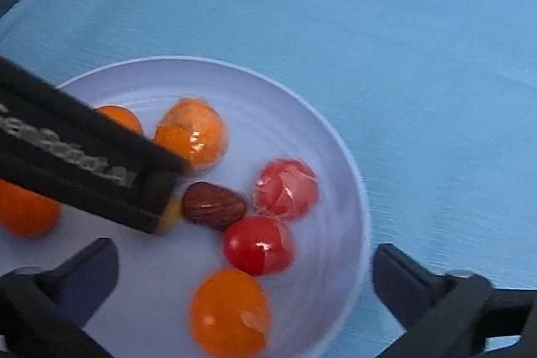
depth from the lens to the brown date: 0.218 m
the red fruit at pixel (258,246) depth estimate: 0.198 m
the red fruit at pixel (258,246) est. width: 0.032 m
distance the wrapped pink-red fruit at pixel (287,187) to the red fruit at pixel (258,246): 0.035 m
